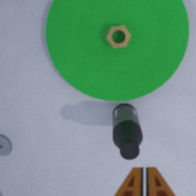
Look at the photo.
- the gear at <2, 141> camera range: 50.5 cm
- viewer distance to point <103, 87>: 45.0 cm
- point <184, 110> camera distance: 46.8 cm
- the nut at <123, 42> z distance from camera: 41.0 cm
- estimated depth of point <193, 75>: 44.4 cm
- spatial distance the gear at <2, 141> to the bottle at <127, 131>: 30.5 cm
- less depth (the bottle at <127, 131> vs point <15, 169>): the bottle at <127, 131>
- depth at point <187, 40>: 40.7 cm
